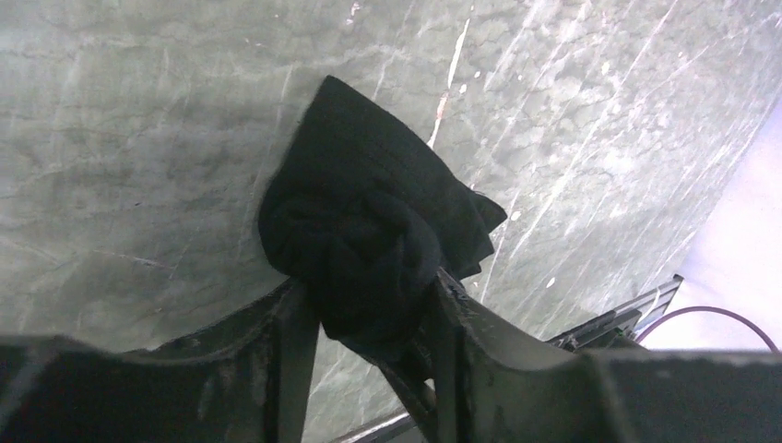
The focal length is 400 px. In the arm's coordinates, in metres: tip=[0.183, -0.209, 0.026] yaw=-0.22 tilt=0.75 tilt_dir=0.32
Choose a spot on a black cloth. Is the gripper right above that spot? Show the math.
Black cloth: pixel (370, 219)
Where the gripper would land: (373, 270)
Offset right in the image: about -0.005 m
Offset up in the image: about 0.027 m
Image right, in the arm's axes = (cos(yaw), sin(yaw)) = (cos(-0.22), sin(-0.22)) = (0.976, -0.218)
Image up, in the arm's axes = (-sin(yaw), cos(yaw)) = (0.218, 0.976)
Move = offset right * image right + offset up * image up = -0.005 * (0.976, -0.218) + 0.027 * (0.218, 0.976) = (0.001, 0.027) m
Goal = tip + move = (0.183, -0.209) + (0.001, 0.027) = (0.184, -0.182) m
Length of the move = sqrt(0.001^2 + 0.027^2) = 0.027 m
Lined up (within 0.02 m)? 0.027 >= 0.02, so no
